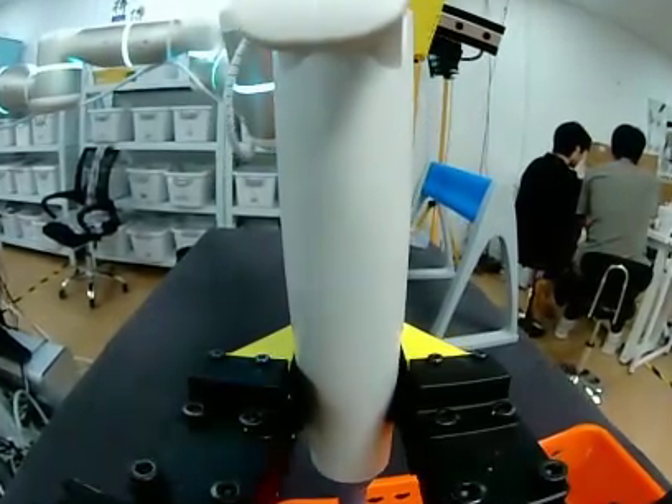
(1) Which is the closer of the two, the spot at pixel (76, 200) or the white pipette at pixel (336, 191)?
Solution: white pipette at pixel (336, 191)
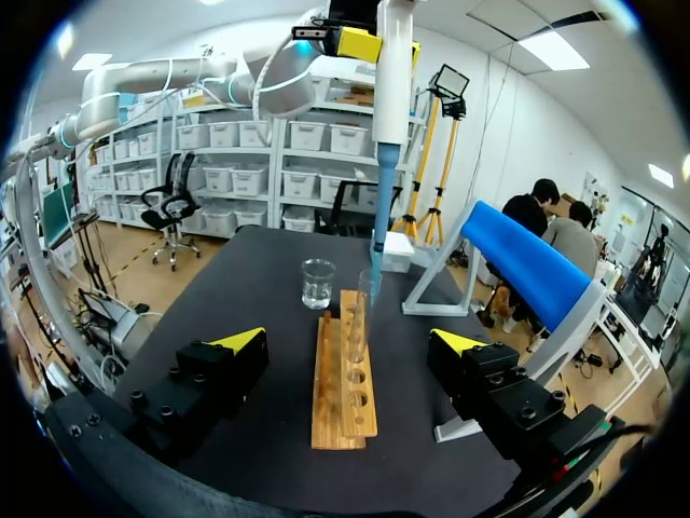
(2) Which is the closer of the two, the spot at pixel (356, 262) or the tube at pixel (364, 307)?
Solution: tube at pixel (364, 307)
